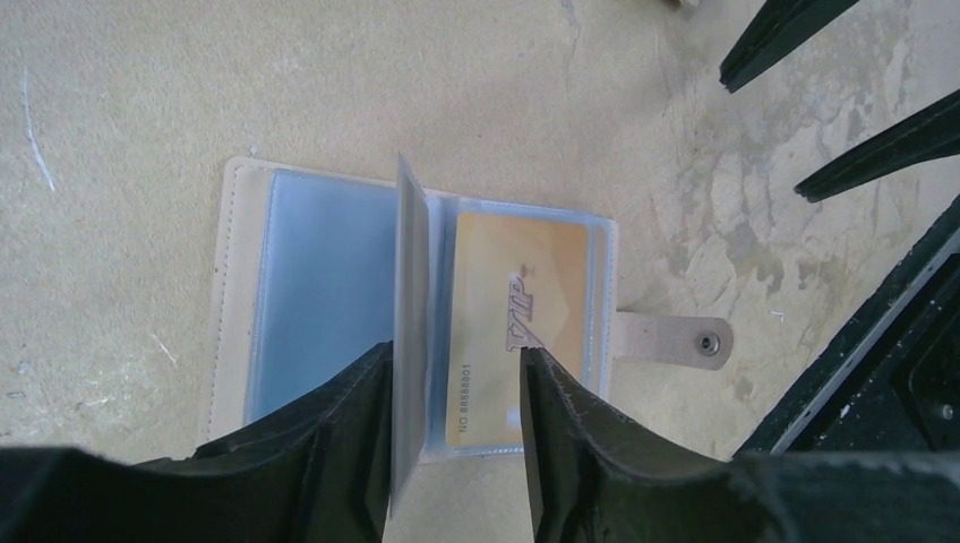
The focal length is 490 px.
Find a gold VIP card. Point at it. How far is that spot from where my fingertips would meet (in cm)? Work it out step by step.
Where the fingertips would meet: at (461, 354), depth ≈ 14.8 cm
Gold VIP card: at (521, 257), depth ≈ 18.9 cm
Ahead = object depth - fingertip depth = 18.9 - 14.8 = 4.1 cm
Right of the fingertips ≈ 2.1 cm
Down from the fingertips ≈ -3.1 cm
Distance = √(ahead² + right² + down²) = √(4.1² + 2.1² + (-3.1)²) = 5.6 cm
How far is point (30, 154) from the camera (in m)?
0.144
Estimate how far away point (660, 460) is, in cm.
6.5
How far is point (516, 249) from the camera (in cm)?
18.9
